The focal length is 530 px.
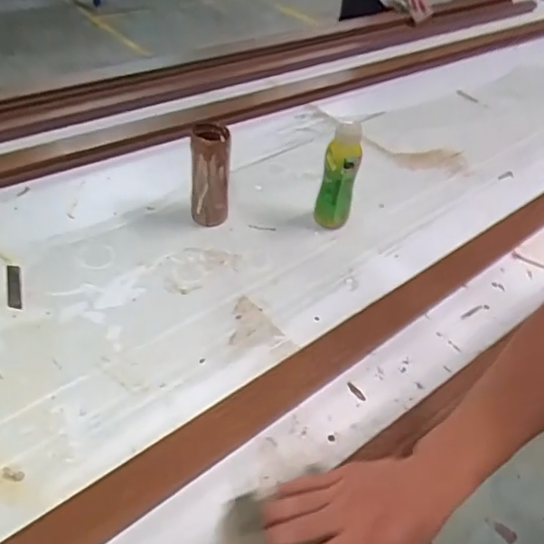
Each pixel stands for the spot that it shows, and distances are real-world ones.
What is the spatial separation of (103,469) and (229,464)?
0.434ft

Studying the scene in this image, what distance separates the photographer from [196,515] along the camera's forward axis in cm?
53.5

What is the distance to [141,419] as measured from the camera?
61.1 cm

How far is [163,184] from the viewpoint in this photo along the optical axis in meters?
1.035

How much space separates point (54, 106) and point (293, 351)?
0.736 metres

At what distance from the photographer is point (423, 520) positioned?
420mm

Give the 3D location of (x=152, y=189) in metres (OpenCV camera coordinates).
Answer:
(-0.228, -0.158, 1.020)

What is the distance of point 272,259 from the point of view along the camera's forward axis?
2.765 ft

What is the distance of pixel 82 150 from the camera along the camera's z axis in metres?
0.999

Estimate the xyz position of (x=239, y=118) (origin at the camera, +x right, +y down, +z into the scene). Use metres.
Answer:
(-0.073, -0.340, 1.187)

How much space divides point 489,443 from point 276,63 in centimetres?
126.9

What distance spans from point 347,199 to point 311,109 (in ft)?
1.558

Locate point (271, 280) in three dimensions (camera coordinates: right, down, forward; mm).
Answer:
(-1, 13, 809)

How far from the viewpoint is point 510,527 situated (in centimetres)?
54.4

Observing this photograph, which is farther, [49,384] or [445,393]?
[49,384]

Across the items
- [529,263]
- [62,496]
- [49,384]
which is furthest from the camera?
[529,263]

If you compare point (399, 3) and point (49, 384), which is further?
point (399, 3)

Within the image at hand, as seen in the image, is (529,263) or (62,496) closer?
(62,496)

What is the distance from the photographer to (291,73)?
4.745 feet

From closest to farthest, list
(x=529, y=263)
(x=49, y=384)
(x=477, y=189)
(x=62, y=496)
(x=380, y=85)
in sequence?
(x=62, y=496)
(x=49, y=384)
(x=529, y=263)
(x=477, y=189)
(x=380, y=85)

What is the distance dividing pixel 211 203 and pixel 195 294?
163 mm

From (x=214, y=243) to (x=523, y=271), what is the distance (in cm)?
51.5

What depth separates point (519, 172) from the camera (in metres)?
1.163
